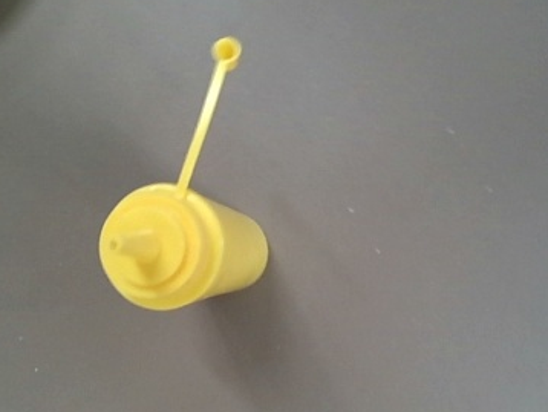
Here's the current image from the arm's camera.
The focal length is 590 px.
Could you estimate how far the spot at pixel [71, 362] is from the camera? -> About 35.9 cm.
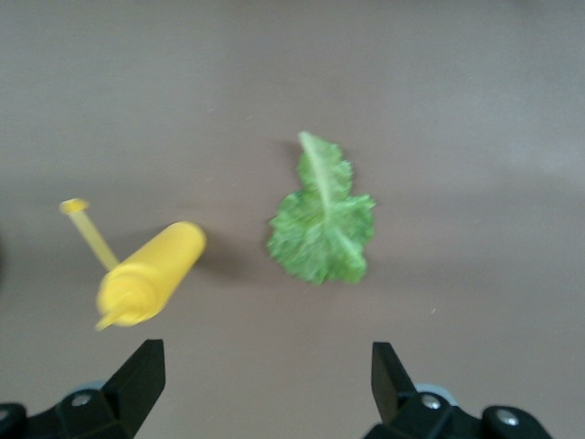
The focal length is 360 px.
Could you estimate how far the spot at pixel [491, 348] is from the camera? -> About 43.6 cm.
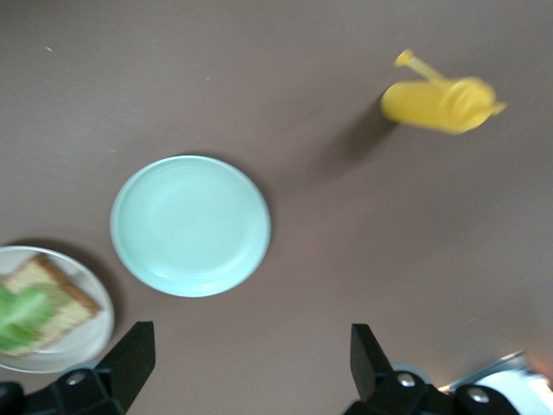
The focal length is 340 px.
Could you estimate how far the spot at pixel [436, 318] is from the camera? -> About 57.0 cm.
